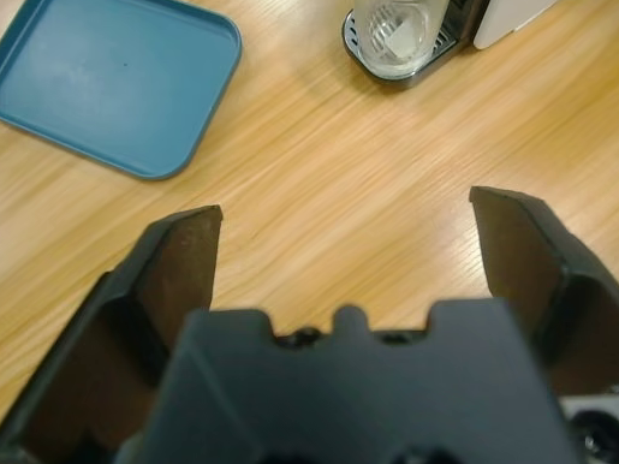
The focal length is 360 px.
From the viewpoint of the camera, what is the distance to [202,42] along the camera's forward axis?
35.2 centimetres

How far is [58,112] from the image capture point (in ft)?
1.186

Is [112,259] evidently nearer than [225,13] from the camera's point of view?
Yes

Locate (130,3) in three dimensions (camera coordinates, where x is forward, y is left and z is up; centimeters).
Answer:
(37.2, 17.8, 22.8)

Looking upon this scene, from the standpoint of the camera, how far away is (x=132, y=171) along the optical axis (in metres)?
0.332

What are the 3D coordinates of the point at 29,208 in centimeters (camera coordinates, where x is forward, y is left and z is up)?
(34.9, 25.5, 2.1)

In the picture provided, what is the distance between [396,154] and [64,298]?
31.4cm

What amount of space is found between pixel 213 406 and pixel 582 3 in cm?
43.9

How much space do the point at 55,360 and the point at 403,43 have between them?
27.7 centimetres

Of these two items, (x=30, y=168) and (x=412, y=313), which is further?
(x=30, y=168)

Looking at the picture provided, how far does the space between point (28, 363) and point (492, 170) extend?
1.407 ft

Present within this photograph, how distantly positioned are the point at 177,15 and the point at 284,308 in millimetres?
302

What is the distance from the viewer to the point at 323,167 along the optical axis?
1.037 ft

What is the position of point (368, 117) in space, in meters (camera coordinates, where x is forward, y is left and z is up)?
(0.318, -0.053, 0.103)

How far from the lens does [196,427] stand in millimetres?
46

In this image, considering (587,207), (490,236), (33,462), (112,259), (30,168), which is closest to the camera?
(33,462)

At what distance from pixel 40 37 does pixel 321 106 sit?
0.298 meters

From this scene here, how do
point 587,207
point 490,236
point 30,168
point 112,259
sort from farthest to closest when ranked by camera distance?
point 30,168 → point 112,259 → point 587,207 → point 490,236

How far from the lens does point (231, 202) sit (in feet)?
1.058

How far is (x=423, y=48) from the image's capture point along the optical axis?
0.892ft

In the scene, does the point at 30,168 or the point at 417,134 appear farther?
the point at 30,168

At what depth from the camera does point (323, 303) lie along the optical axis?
0.970 ft

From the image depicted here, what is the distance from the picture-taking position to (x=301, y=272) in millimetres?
303
